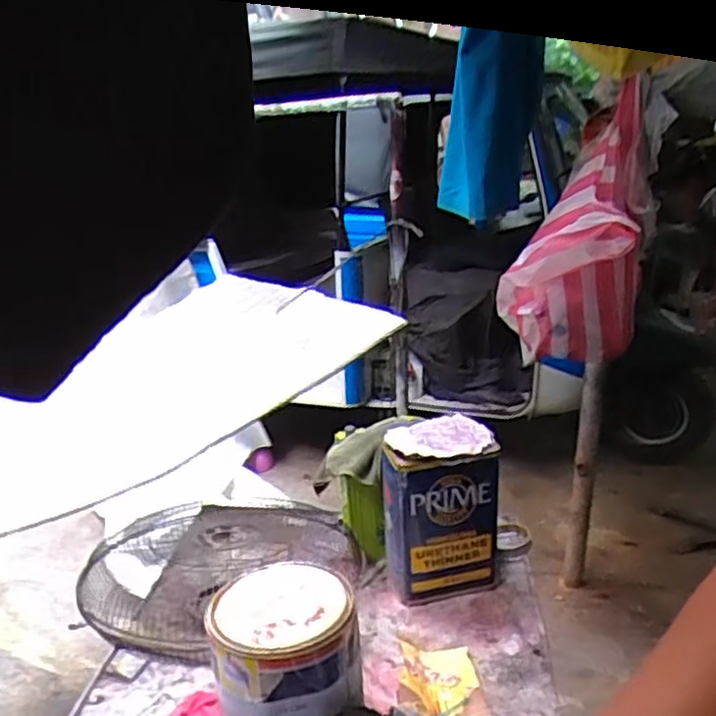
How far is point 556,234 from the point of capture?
1.638 meters

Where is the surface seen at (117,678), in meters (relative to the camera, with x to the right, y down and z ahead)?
(-0.328, 0.437, 0.929)

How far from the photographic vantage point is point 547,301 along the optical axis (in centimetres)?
169.2

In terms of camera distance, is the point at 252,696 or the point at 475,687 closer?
the point at 252,696

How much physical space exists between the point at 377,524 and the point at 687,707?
32.54 inches

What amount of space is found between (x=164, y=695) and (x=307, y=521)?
1.444ft

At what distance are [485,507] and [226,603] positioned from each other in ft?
1.499

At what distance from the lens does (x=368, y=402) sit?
9.637 feet

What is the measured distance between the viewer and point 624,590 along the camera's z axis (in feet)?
7.307

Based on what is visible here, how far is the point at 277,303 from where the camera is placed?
1.764 metres

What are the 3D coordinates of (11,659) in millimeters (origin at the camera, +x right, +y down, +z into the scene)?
(-1001, 870, 1965)

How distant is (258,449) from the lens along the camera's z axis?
2.919 metres

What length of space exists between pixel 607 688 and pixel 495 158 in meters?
1.472

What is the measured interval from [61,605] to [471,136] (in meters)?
2.059

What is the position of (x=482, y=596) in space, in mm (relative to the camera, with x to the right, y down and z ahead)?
(199, 383, 1093)

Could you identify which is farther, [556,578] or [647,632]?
[556,578]

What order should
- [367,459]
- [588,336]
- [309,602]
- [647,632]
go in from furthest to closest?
[647,632]
[588,336]
[367,459]
[309,602]

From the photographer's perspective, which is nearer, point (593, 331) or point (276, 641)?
point (276, 641)

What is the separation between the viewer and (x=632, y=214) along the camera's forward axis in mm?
1630

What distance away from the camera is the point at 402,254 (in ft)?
6.540

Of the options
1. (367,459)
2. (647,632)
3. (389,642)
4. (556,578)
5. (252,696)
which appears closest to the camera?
(252,696)

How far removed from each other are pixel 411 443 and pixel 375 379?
5.998 feet

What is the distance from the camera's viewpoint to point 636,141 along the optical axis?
1609mm
